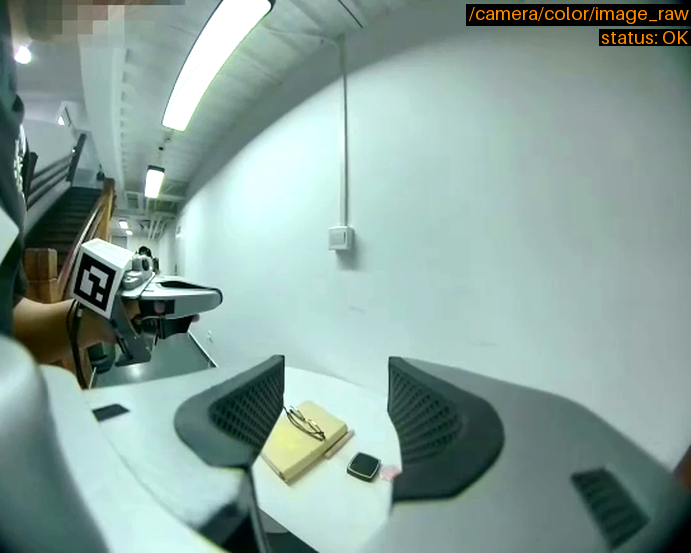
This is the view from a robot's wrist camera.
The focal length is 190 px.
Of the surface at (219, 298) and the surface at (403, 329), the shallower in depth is the surface at (219, 298).
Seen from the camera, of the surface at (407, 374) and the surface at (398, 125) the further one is the surface at (398, 125).
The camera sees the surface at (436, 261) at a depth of 568 millimetres.
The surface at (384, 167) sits 640 millimetres from the camera.
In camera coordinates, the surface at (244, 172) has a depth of 1233 millimetres.
